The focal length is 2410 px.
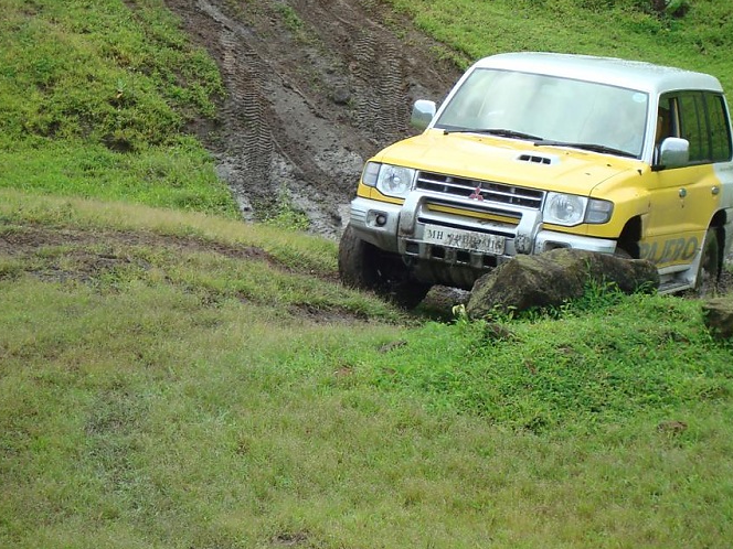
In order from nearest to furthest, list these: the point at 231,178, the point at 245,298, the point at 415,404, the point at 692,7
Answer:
the point at 415,404 → the point at 245,298 → the point at 231,178 → the point at 692,7

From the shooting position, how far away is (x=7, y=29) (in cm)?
3360

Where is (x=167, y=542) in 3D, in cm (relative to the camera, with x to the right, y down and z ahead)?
(-86, 116, 1043)

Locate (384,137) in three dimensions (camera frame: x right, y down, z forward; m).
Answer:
(0.25, -1.92, 33.65)

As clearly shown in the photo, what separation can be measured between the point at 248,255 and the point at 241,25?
17.3 m

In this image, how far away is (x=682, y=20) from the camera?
146ft

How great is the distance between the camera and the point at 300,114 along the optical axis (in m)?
33.9

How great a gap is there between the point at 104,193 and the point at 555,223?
1099 cm

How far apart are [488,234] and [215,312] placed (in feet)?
6.96

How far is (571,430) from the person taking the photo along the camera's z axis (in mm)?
12671

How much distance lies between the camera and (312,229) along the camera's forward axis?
92.4ft

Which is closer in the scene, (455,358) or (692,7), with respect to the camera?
(455,358)

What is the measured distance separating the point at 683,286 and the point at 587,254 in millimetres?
4404

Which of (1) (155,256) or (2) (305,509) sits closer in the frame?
(2) (305,509)

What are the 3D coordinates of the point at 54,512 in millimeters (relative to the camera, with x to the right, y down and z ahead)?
(-1410, 1076, 10891)

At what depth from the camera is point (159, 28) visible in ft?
118

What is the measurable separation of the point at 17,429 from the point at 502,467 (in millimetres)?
2544

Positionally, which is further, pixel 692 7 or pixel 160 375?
pixel 692 7

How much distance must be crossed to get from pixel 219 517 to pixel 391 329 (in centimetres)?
646

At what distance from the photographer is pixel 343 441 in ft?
40.6

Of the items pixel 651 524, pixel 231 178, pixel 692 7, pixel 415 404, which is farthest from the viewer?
pixel 692 7

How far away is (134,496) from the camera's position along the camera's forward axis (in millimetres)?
11210

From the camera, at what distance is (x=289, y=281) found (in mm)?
19205
